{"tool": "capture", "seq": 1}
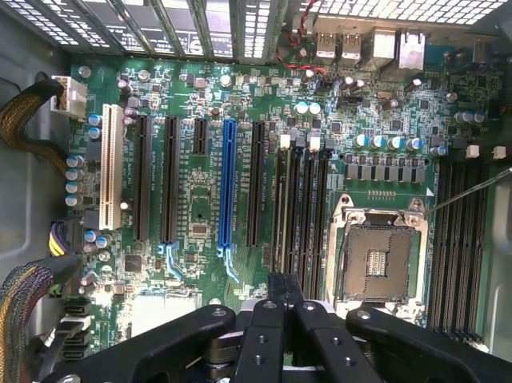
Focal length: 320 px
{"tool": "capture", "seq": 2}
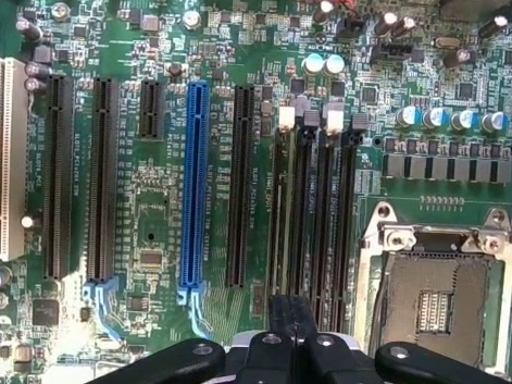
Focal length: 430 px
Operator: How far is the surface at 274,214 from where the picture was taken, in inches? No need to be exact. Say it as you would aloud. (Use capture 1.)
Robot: nine inches
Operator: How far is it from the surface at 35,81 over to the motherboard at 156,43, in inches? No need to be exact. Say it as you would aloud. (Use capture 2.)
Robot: two inches
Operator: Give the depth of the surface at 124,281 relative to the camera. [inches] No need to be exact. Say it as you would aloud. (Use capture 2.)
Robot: eight inches
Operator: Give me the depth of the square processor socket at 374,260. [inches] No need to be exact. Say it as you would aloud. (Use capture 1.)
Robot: nine inches
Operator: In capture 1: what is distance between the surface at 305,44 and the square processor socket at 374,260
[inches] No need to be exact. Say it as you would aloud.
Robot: seven inches
